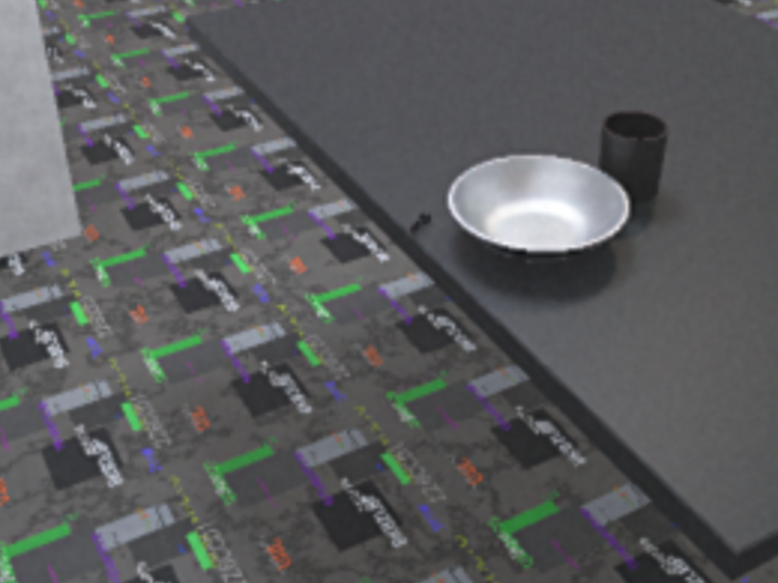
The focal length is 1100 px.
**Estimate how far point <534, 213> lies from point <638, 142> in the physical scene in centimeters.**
12.0

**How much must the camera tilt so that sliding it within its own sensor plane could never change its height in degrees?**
54

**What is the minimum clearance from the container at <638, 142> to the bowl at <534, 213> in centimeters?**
1.8

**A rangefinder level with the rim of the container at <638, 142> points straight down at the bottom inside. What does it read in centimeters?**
6.6

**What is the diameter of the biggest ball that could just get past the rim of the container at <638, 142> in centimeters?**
5.9

